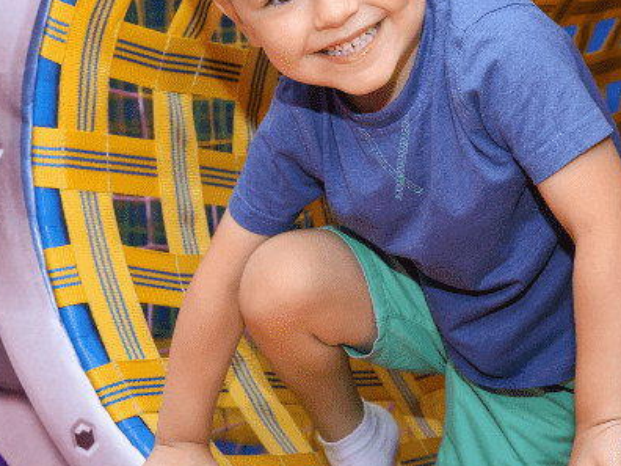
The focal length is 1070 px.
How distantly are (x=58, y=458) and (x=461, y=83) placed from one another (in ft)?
1.66

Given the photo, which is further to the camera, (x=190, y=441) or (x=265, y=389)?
(x=265, y=389)

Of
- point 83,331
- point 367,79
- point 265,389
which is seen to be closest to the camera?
point 367,79

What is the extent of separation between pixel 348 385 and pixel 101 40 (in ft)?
1.35

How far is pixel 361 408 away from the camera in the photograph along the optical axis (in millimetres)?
1087

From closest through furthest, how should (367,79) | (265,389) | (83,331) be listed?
(367,79)
(83,331)
(265,389)

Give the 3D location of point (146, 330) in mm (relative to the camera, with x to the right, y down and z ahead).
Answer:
(-155, 92, 1016)

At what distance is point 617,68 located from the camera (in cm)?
170

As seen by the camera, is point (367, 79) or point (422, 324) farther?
point (422, 324)

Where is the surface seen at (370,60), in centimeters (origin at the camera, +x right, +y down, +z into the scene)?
(5, -13, 81)

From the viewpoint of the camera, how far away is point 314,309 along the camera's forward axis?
0.97 meters

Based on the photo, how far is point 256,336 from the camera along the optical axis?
1.00 meters

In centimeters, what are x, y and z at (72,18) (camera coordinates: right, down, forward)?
(-21, -19, 95)

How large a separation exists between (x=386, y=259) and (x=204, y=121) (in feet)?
1.13

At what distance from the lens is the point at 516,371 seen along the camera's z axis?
1.03m

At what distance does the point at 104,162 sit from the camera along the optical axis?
1.01m

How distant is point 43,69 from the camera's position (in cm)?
95

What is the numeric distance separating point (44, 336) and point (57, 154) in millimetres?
164

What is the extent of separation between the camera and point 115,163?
1.02 meters

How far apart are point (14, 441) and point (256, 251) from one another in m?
0.30

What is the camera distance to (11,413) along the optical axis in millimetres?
1021

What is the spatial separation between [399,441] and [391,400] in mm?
162
